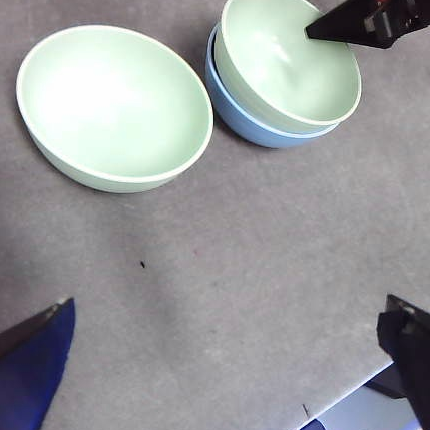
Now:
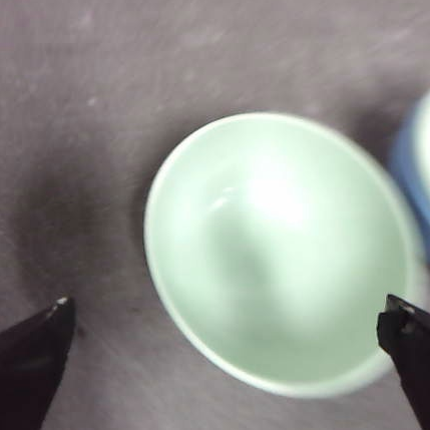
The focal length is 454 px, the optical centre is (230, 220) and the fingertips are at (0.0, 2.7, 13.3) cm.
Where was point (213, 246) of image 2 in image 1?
[75, 122]
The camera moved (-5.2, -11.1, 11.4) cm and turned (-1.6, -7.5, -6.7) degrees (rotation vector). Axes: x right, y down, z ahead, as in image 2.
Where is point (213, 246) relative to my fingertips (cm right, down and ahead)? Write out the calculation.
Same point in image 1: (75, 122)
Lens distortion: small
With the camera's turn undone = (75, 122) rotated by (1.6, 7.5, 6.7) degrees = (151, 99)
Parallax in y = 99 − 246 = -147 px
Pixels from centre = 99 − 220 = -121 px
Depth = (focal length × move down − pixels from centre × move ahead) ÷ parallax = (454 × (-11.1) − (-121) × 11.4) ÷ (-147) = (-5039.4 − (-1379.4)) ÷ (-147) = -3660 ÷ (-147) = 24.9 cm
Right of the camera = (x − centre x) × depth ÷ focal length = (213 − 230) × 24.9 ÷ 454 = -0.9 cm
Down from the camera = (y − centre y) × depth ÷ focal length = (246 − 220) × 24.9 ÷ 454 = 1.4 cm
Offset = (right, down, depth) − fingertips = (-0.9, 1.4, 24.9) − (0.0, 2.7, 13.3) = (-0.9, -1.3, 11.6) cm
Between the fingers? no
